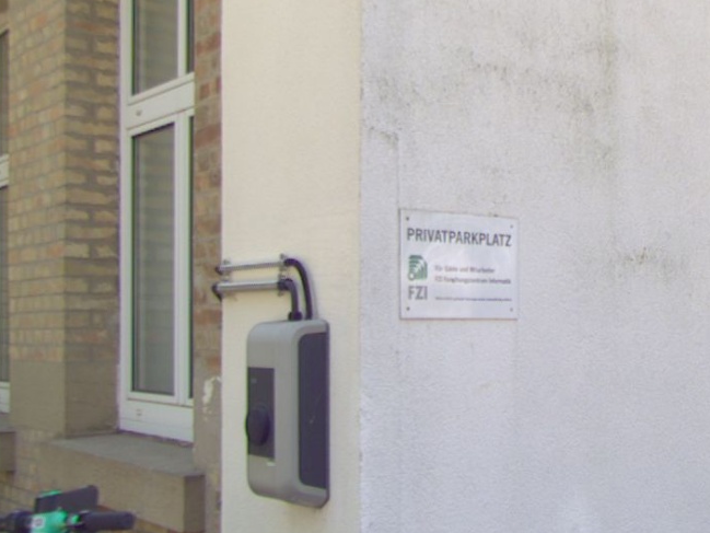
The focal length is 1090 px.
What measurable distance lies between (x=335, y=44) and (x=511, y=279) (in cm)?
80

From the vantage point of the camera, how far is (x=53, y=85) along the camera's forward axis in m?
5.20

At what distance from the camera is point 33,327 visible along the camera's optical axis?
537 centimetres

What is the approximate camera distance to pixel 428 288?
9.67ft

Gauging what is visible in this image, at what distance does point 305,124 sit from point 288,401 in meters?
0.76

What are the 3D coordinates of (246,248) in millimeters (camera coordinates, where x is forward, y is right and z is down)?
(3290, -311, -48)

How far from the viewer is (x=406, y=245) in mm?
2885

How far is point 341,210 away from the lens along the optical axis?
2.94 metres

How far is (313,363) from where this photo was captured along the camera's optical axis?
113 inches

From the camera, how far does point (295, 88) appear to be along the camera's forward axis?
3.14 metres

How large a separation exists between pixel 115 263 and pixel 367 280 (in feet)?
8.38

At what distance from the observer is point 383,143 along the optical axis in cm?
289

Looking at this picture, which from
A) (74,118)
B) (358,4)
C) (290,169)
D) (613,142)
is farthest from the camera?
(74,118)

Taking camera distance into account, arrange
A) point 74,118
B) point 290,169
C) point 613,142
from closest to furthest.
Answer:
point 290,169 < point 613,142 < point 74,118

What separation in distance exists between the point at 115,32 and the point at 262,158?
2222 mm

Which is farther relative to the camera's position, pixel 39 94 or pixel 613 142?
pixel 39 94

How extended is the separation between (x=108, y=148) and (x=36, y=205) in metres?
0.48

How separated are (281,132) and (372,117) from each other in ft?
1.32

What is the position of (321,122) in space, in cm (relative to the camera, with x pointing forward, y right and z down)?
(302, -8, -38)

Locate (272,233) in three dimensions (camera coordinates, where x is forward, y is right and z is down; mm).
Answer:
(3246, -232, -89)

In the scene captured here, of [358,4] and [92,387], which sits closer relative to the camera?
[358,4]

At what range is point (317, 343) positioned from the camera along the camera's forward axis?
2.90m

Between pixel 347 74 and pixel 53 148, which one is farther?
pixel 53 148
